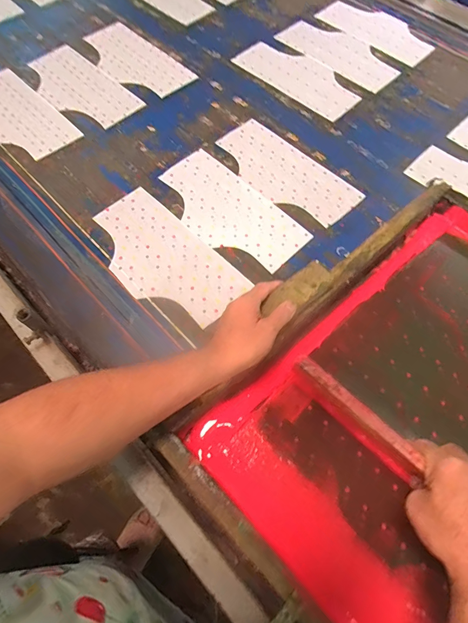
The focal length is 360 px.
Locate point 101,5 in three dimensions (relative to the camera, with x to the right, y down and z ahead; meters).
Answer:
(-0.383, -0.889, 1.037)

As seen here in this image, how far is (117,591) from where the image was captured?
15.28 inches

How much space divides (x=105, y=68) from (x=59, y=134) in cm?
25.5

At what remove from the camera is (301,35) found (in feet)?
3.166

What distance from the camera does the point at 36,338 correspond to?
1.768 ft

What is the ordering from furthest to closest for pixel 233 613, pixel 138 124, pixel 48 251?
pixel 138 124 → pixel 48 251 → pixel 233 613

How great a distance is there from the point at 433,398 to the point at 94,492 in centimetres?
126.9

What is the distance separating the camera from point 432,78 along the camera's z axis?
890mm

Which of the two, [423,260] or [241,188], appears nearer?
[423,260]

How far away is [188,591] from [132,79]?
1508 millimetres

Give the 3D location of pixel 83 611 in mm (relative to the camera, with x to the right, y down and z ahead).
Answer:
(-139, 276, 329)

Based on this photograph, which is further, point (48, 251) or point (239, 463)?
point (48, 251)

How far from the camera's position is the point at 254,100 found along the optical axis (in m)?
0.834

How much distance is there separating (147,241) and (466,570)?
1.974 feet

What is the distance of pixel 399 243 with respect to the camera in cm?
65.2

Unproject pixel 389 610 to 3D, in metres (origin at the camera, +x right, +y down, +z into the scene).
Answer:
(0.182, 0.350, 0.418)

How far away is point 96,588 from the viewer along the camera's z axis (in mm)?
370

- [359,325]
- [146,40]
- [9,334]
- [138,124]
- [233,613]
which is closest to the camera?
[233,613]

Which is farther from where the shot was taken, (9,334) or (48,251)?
(9,334)

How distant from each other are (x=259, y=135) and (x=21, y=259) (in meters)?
0.552

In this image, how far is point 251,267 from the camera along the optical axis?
0.622 metres

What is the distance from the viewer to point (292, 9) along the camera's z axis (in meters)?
1.024

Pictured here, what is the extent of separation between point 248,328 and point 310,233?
0.289m
